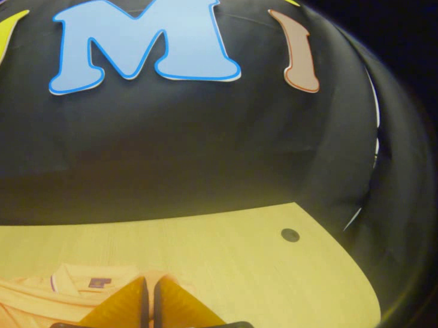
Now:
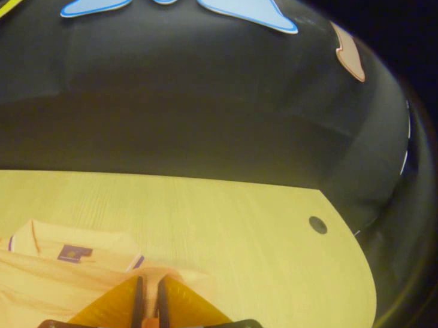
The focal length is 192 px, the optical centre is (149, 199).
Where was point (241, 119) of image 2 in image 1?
[206, 167]
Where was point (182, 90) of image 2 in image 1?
[156, 156]
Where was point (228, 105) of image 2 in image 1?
[193, 159]
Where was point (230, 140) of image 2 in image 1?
[201, 184]
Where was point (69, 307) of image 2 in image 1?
hidden
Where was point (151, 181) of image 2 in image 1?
[147, 224]
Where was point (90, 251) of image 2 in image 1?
[109, 280]
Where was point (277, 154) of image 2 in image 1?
[244, 185]
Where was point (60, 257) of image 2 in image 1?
[90, 286]
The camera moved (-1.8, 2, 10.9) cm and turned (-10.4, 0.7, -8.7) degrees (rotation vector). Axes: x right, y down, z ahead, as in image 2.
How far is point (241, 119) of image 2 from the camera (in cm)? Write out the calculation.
Match in image 1: (206, 167)
Lens distortion: too large to triangulate
Depth by eye ≈ 25.6 cm
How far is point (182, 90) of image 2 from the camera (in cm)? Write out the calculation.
Match in image 1: (156, 156)
Lens distortion: too large to triangulate
Depth by eye ≈ 22.8 cm
